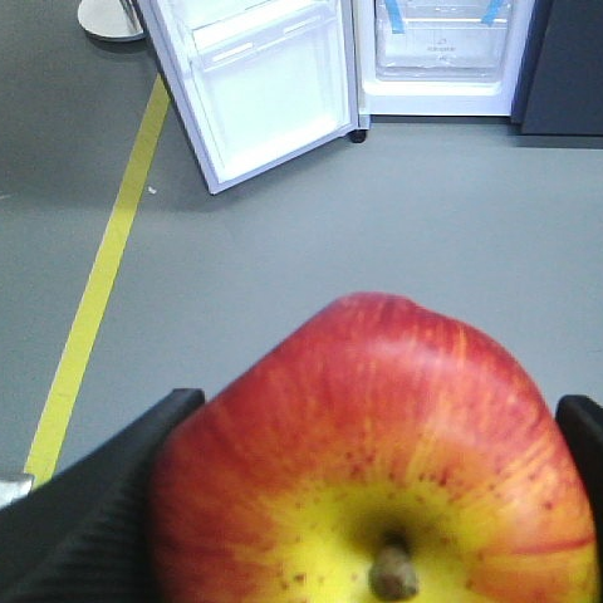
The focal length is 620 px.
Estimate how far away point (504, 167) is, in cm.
143.9
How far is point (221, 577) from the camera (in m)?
0.09
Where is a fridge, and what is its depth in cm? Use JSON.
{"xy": [273, 78], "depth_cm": 121.3}
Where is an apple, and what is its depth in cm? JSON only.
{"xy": [387, 461], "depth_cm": 8.8}
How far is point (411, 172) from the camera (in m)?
1.44
